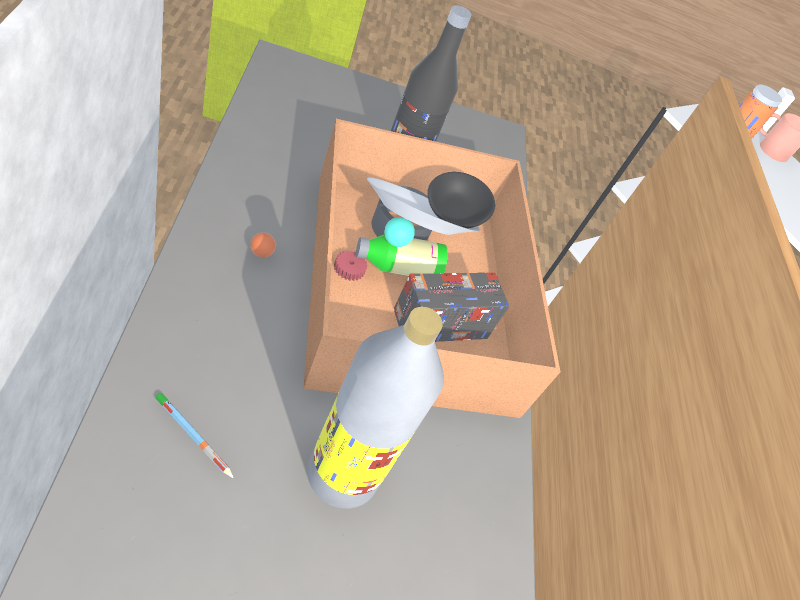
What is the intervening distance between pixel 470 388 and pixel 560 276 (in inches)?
69.45

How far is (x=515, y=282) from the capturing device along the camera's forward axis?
103.6 centimetres

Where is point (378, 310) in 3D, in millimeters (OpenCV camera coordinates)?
(-31, 15, 994)

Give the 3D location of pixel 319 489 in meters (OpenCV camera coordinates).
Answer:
(-0.091, 0.215, 0.791)

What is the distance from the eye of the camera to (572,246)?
2240mm

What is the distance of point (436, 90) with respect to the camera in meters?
1.039

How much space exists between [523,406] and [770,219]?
0.479 metres

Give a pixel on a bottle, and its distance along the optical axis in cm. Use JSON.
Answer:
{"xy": [404, 256], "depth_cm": 100.7}

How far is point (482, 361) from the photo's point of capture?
0.844 m

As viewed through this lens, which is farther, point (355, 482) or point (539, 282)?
point (539, 282)

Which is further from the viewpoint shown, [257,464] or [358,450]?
[257,464]

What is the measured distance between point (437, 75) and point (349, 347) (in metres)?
0.457

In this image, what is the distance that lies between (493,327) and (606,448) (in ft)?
1.588

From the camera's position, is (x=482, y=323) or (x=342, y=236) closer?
(x=482, y=323)

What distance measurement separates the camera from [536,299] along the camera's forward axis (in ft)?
3.134

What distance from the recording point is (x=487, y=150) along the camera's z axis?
4.315 ft

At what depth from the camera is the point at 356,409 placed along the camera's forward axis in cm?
65.6

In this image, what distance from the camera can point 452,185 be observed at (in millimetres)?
1067
